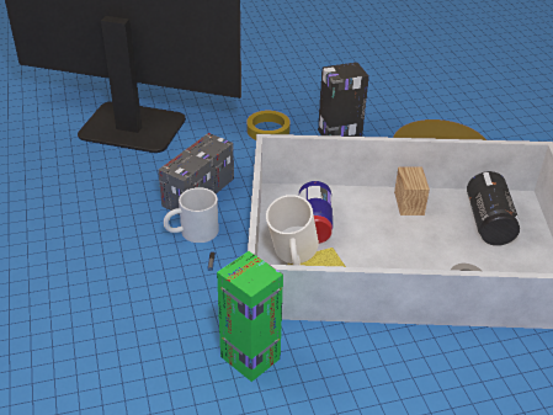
The range from the camera to the box at pixel <250, 314> is 1.09 meters.
The distance from the camera to the block at pixel <411, 191> is 1.48 meters.
The distance from pixel <302, 267> to the block at pixel <411, 191> is 0.37 meters.
Out of pixel <302, 267> and pixel <347, 207>, the one further from the camera is pixel <347, 207>.
The mug at pixel <290, 221> lies at roughly 1.38 meters from the camera.
Looking through the camera, pixel <30, 191> is about 1.56 meters away.
From the camera's viewpoint, the closer of pixel <359, 96> and pixel <349, 341> is pixel <349, 341>.
The z-distance from the camera to pixel <75, 340> is 1.25 meters.
